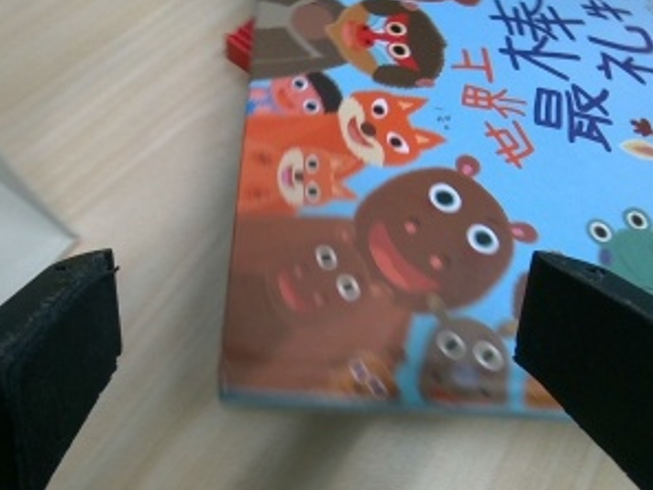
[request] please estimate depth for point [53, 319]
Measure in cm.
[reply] Approximately 6.6 cm.
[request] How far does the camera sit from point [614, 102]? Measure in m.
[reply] Looks like 0.175 m.
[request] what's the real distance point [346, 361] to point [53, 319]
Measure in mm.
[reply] Roughly 64 mm.
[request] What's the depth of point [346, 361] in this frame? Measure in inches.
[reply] Maybe 4.3 in.
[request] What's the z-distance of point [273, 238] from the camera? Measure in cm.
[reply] Roughly 12.1 cm.
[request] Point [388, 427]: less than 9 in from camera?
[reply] Yes.
